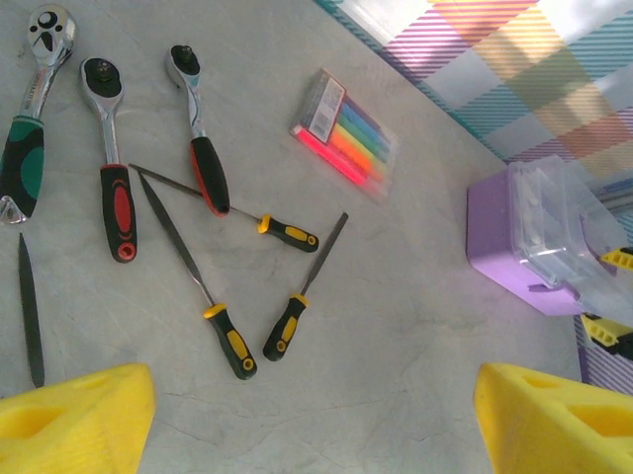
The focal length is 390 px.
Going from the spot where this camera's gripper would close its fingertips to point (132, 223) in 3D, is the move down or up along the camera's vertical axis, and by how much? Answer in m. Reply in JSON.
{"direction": "up", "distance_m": 0.045}

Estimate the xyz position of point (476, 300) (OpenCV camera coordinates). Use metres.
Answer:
(0.226, 0.086, 0.529)

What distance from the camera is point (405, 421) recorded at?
0.392 metres

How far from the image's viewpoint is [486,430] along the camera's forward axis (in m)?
0.089

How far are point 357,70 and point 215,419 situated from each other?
0.424 m

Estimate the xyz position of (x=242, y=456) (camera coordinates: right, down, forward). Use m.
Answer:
(-0.050, 0.160, 0.282)

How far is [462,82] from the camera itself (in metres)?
0.588

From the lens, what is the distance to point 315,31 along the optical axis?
45.6 centimetres

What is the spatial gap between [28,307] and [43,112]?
130mm

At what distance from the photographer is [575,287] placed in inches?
20.98

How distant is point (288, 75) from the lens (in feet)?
1.345

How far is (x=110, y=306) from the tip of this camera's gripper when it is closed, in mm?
209

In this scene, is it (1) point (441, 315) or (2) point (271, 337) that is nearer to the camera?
(2) point (271, 337)

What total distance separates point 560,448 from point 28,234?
278 mm

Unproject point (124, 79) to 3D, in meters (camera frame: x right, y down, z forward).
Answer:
(-0.144, -0.123, 0.297)

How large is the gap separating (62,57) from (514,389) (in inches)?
12.66

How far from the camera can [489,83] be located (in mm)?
585

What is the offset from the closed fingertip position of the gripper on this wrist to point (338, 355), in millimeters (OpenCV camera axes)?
(25, 74, 268)

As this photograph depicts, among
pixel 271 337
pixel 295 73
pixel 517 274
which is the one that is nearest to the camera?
pixel 271 337

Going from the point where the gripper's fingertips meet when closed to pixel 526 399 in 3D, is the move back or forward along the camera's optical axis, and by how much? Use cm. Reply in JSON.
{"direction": "back", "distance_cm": 2.0}

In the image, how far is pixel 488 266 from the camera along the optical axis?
20.76 inches

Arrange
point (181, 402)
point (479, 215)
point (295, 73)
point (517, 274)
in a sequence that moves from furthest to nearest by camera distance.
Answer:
1. point (479, 215)
2. point (517, 274)
3. point (295, 73)
4. point (181, 402)

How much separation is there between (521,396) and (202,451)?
9.97 inches

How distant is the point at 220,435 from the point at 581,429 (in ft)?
0.871

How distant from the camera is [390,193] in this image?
0.469m

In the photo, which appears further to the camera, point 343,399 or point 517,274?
point 517,274

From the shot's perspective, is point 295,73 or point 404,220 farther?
point 404,220
